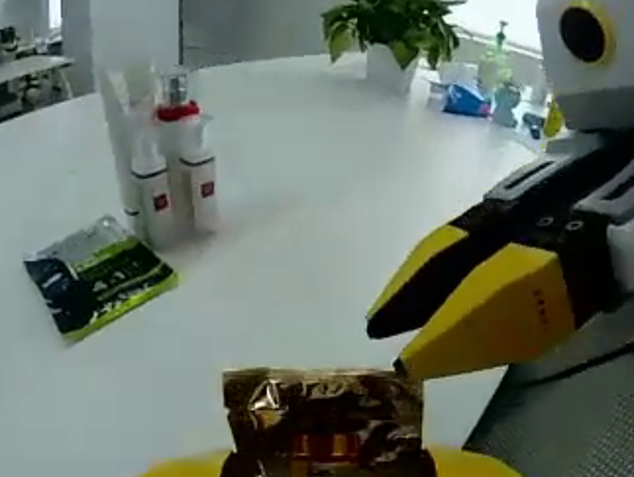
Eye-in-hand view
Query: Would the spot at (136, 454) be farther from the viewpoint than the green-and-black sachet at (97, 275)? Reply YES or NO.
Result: NO
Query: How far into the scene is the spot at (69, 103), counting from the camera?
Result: Estimated at 0.914 m.
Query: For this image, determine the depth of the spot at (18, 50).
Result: I'd say 3.393 m.
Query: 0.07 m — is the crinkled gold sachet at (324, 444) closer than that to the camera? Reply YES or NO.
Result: NO
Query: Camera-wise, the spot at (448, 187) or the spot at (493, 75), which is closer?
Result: The spot at (448, 187) is the nearer one.
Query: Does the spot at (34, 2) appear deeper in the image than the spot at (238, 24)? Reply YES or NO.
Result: YES
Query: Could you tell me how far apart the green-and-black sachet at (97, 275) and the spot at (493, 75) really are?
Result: roughly 1.133 m
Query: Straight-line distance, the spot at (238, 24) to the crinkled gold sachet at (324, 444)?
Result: About 3.478 m, straight-line.
